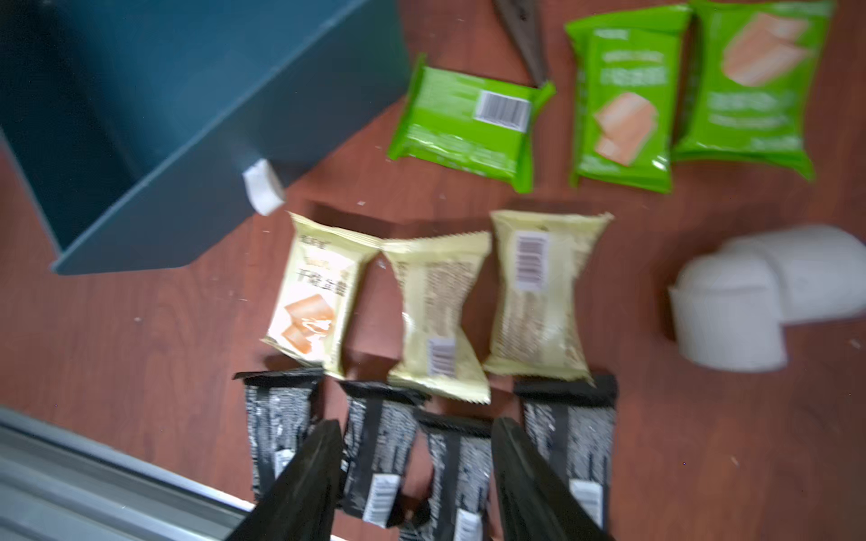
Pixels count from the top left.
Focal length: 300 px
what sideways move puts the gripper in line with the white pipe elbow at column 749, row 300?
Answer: 0.134 m to the right.
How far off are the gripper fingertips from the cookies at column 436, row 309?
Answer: 0.058 m.
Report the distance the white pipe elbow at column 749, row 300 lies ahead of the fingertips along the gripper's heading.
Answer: 0.044 m.
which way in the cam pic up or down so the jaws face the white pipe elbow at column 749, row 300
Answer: Up.
